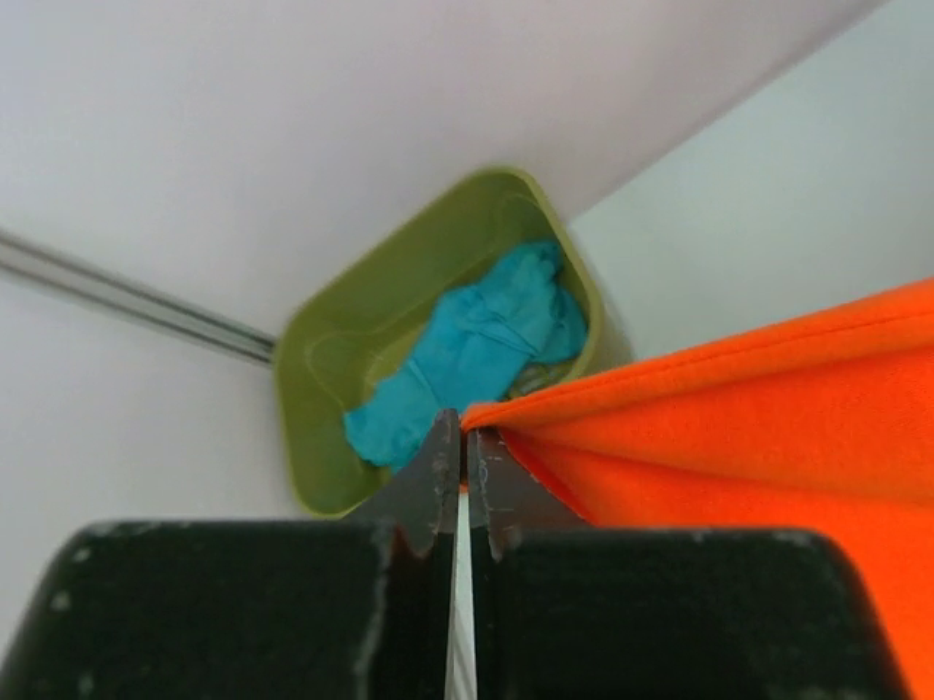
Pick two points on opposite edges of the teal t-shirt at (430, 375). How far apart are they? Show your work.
Real size ≈ 32.0 cm
Endpoints: (345, 431), (565, 288)
Size in pixels = √((565 − 345)² + (431 − 288)²) = 262 px
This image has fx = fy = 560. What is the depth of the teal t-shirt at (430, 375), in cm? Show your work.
Distance = focal length × real size ÷ size in pixels = 560 × 32.0 ÷ 262 = 68.4 cm
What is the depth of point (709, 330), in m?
0.56
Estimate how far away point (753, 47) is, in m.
0.57
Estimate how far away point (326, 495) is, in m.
0.62
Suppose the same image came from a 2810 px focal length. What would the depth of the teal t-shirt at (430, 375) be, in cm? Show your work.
Distance = focal length × real size ÷ size in pixels = 2810 × 32.0 ÷ 262 = 343.2 cm
